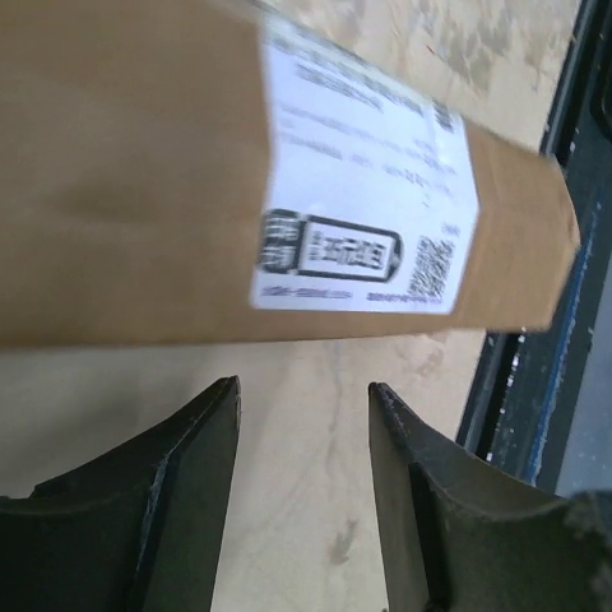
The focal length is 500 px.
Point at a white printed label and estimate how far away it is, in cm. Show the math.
Position in the image: (371, 207)
Opposite edges: (362, 310), (372, 68)
Size in the image = sqrt((372 - 362)**2 + (310 - 68)**2) = 242 px
Physical size ~ 6.1 cm
Distance from the camera = focal length * physical size / size in the image = 500 * 6.1 / 242 = 12.6 cm
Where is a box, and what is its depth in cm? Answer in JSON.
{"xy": [145, 172], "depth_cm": 8.5}
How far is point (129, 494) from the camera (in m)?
0.07
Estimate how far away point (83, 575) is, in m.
0.05
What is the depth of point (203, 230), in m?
0.09
